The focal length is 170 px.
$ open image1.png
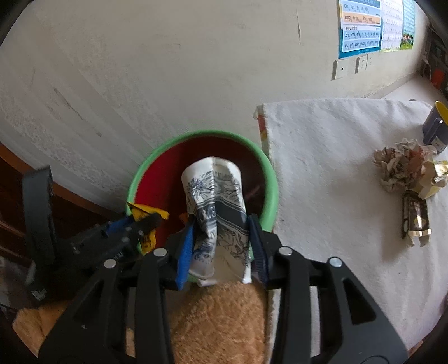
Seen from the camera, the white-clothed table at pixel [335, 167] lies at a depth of 0.218 metres.
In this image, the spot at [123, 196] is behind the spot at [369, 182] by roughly 0.389 metres.
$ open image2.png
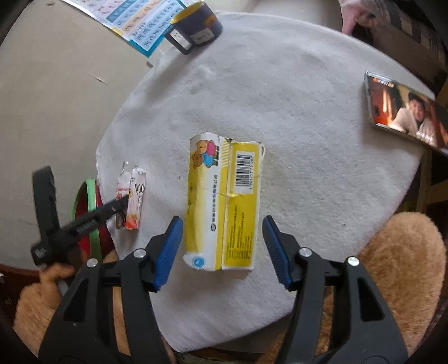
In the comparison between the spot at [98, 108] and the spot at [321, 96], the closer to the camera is the spot at [321, 96].
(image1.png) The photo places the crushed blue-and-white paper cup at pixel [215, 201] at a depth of 0.117 metres.
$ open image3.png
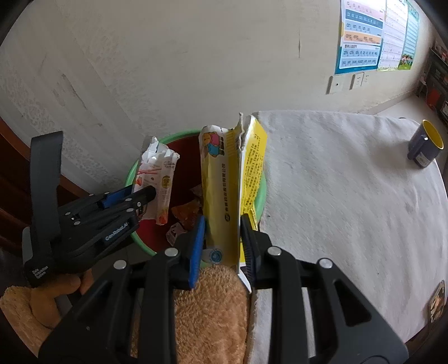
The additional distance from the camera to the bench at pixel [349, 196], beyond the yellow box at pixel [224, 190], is 0.107 metres.
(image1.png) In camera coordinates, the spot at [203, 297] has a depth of 0.172 metres.
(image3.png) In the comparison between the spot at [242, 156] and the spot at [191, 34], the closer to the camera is the spot at [242, 156].
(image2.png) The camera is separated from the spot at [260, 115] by 0.186 metres.
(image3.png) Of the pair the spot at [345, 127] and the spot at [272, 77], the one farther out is the spot at [272, 77].
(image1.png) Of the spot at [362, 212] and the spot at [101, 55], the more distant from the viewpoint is the spot at [101, 55].
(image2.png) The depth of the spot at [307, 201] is 0.144 metres.
